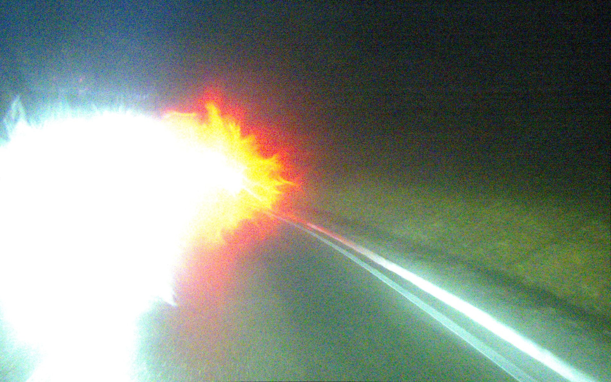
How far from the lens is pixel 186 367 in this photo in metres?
8.52

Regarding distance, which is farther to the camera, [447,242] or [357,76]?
[357,76]

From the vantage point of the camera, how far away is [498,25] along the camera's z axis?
2756cm

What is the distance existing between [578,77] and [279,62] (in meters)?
40.0

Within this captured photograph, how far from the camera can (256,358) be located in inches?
351

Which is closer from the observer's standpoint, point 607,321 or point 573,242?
point 607,321

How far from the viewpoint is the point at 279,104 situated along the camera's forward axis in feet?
233

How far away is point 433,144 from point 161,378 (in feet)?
83.2

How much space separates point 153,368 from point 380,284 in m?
5.99

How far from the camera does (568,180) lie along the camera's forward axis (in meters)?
18.0

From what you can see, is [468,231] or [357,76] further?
[357,76]

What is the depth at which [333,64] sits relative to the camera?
4982 cm

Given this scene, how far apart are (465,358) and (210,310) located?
11.1ft

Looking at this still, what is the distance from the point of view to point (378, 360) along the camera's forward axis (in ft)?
29.5

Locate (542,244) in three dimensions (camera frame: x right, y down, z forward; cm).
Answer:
(350, 83, 1596)

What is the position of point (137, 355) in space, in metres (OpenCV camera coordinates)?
(-1.35, 1.37, 8.90)

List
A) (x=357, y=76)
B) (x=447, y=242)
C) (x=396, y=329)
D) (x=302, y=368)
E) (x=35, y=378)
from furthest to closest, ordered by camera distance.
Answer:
(x=357, y=76) → (x=447, y=242) → (x=396, y=329) → (x=302, y=368) → (x=35, y=378)

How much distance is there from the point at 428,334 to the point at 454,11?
62.5 ft

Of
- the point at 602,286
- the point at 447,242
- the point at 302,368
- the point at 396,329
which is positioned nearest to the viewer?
the point at 302,368

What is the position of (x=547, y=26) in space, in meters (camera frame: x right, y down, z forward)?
(5.22, -3.40, 23.33)

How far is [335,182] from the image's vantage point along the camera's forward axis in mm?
39640

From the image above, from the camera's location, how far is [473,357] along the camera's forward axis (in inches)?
358

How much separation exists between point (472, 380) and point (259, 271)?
24.8ft
